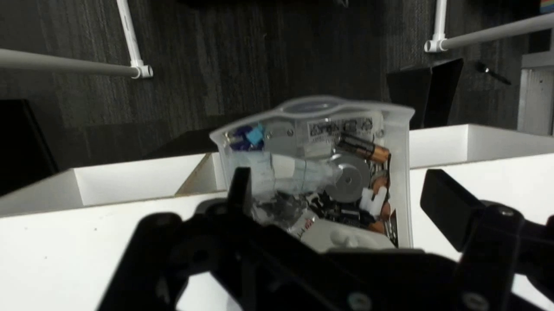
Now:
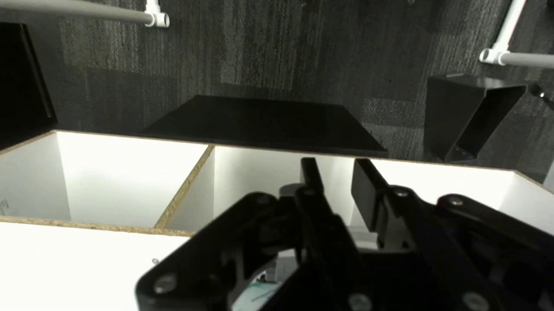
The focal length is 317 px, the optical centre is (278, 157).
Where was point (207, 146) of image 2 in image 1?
[204, 154]
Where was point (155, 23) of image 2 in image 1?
[140, 75]
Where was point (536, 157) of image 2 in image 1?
[501, 124]
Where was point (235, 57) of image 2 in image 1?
[215, 91]
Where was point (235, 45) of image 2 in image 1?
[213, 81]
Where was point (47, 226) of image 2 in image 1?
[89, 206]
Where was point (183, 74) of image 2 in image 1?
[172, 115]
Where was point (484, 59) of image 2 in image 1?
[429, 49]
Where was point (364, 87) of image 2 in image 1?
[333, 93]
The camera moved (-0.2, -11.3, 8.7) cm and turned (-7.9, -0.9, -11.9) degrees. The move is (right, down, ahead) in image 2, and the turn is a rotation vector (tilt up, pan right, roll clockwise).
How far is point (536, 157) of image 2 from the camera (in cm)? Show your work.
Match in image 1: (501, 124)
Lens distortion: small
Corrected for the turn = (501, 124) rotated by (7.9, 0.9, 11.9) degrees = (518, 128)
Shift in y = 128 − 157 = -29 px
Pixels from centre = 128 − 157 = -29 px
Depth = (focal length × move down − pixels from centre × move ahead) ÷ shift = (317 × (-11.3) − (-29) × 8.7) ÷ (-29) = (-3582.1 − (-252.3)) ÷ (-29) = -3329.8 ÷ (-29) = 114.8 cm
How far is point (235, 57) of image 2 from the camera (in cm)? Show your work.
Match in image 1: (215, 91)
Lens distortion: small
Corrected for the turn = (215, 91) rotated by (7.9, 0.9, 11.9) degrees = (238, 33)
Shift in y = 33 − 57 = -24 px
Pixels from centre = 33 − 157 = -124 px
Depth = (focal length × move down − pixels from centre × move ahead) ÷ shift = (317 × (-11.3) − (-124) × 8.7) ÷ (-24) = (-3582.1 − (-1078.8)) ÷ (-24) = -2503.3 ÷ (-24) = 104.3 cm
